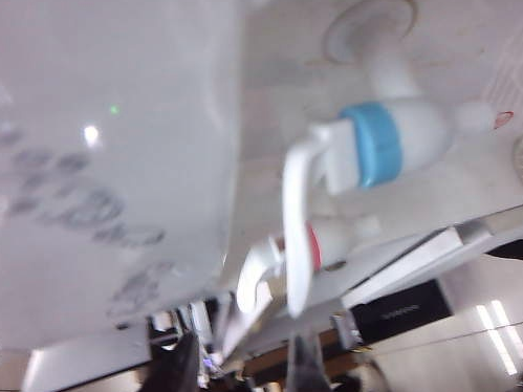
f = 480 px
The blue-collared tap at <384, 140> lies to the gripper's right.
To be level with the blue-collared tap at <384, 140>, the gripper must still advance 5.1 cm.
